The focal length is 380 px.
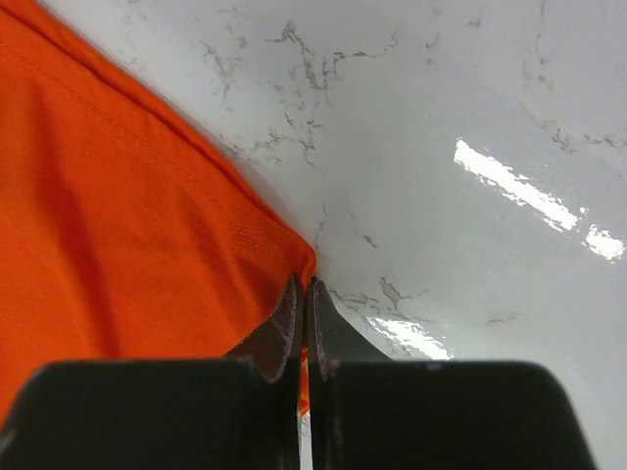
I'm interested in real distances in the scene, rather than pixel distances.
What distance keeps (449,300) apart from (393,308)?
0.021m

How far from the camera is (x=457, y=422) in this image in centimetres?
3.1

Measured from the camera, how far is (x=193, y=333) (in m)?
0.168

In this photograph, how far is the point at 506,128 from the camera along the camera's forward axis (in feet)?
0.397

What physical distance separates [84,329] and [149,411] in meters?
0.170

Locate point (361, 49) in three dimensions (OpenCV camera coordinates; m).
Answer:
(0.016, -0.061, 0.124)

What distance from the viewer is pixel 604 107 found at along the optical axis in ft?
0.373

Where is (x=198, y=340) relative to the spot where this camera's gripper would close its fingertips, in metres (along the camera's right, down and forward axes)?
(-0.048, 0.025, 0.019)

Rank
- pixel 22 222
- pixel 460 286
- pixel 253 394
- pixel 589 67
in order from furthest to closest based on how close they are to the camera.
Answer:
pixel 22 222 → pixel 460 286 → pixel 589 67 → pixel 253 394

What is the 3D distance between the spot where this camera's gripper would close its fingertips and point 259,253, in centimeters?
2.4

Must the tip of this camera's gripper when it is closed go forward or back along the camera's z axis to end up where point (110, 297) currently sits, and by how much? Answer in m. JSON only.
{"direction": "forward", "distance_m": 0.021}

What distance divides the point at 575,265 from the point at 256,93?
125mm

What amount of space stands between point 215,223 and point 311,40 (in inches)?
2.96

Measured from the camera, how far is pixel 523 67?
0.378ft

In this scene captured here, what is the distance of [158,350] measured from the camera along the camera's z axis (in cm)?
17.3

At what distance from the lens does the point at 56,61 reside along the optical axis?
0.146 meters

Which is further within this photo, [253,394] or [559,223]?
[559,223]

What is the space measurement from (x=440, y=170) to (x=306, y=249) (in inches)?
2.20

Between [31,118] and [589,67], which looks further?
[31,118]

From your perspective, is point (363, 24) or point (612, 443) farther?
point (612, 443)

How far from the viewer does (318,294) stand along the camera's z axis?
0.410 ft

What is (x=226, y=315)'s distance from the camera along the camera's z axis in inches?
6.33

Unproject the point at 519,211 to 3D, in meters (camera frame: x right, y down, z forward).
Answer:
(0.070, -0.008, 0.127)

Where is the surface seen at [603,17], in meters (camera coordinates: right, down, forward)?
(0.083, -0.062, 0.108)

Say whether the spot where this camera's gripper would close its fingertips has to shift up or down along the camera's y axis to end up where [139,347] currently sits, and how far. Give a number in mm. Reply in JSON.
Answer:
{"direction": "down", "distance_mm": 30}

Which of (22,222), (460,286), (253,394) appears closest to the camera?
(253,394)

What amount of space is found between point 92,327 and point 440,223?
0.514 ft
